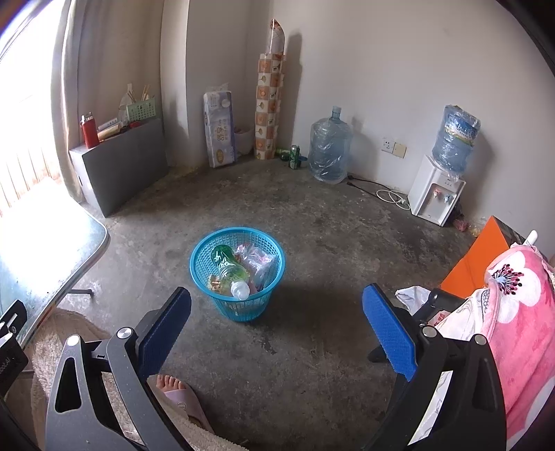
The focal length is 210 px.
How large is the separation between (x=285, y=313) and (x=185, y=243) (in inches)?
20.10

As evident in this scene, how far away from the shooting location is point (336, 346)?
57.8 cm

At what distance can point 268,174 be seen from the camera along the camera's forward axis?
4.440 feet

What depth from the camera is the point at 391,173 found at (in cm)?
133.6

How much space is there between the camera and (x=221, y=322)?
620mm

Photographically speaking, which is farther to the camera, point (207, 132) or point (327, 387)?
point (207, 132)

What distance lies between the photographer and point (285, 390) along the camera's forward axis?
47.3 centimetres

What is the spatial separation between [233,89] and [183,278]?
4.451 ft

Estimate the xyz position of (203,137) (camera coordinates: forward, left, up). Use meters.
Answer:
(1.297, 0.487, 0.629)

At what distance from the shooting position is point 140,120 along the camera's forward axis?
0.97 meters

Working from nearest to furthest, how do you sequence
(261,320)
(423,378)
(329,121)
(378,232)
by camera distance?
(423,378), (261,320), (378,232), (329,121)

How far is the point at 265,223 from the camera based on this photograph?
98.9 cm

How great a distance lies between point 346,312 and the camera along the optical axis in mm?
668

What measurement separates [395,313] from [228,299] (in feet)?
1.37

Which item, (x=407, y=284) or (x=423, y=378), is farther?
(x=407, y=284)

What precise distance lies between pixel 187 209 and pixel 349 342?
3.085ft

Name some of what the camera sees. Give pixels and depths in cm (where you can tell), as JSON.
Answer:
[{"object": "crumpled clear bag", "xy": [258, 260]}, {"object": "slipper", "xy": [177, 392], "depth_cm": 39.5}, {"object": "grey cabinet", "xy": [121, 166], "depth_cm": 92.7}, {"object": "water jug", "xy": [330, 152]}, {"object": "green-labelled clear bottle", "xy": [228, 271]}, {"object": "dispenser", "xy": [437, 194], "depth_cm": 101.2}]

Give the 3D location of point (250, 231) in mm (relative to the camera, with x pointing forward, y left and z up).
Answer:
(632, 73, -5)
